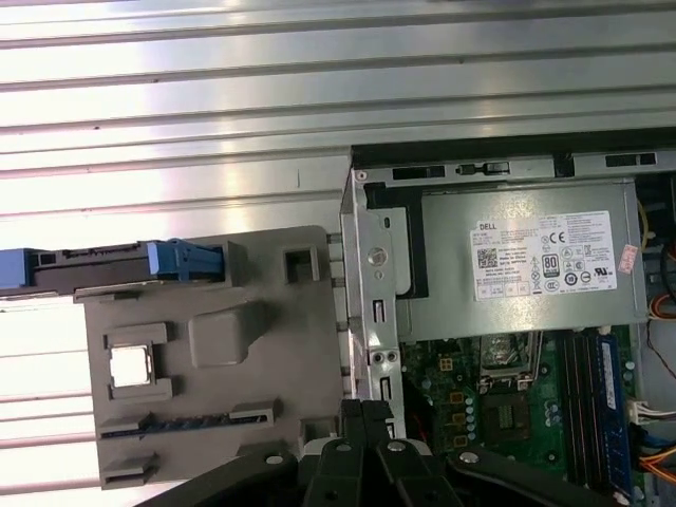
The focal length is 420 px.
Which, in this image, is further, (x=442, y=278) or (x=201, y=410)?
(x=201, y=410)

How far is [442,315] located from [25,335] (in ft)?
1.21

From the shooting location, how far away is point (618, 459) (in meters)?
0.34

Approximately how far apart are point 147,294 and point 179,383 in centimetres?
8.3

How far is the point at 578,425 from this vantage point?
35.4 centimetres

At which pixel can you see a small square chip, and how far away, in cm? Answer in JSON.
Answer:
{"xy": [130, 365], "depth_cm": 35.1}

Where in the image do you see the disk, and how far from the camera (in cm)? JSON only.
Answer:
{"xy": [96, 259], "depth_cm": 22.2}

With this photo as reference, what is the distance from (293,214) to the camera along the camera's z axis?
38.0 centimetres

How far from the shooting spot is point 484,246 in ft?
0.73

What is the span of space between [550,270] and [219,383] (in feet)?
0.91

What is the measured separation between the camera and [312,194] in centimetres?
38.1

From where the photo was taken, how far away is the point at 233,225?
1.242ft

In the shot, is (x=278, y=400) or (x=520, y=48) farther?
(x=520, y=48)

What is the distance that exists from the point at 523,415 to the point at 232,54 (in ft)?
1.36

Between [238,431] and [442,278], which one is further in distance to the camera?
[238,431]

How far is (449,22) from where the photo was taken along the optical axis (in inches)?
15.44

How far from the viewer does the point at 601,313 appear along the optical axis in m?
0.22

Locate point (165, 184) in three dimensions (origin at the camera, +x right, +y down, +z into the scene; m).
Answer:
(-0.155, -0.067, 0.379)

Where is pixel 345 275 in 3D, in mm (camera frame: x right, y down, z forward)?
(9, 15, 372)
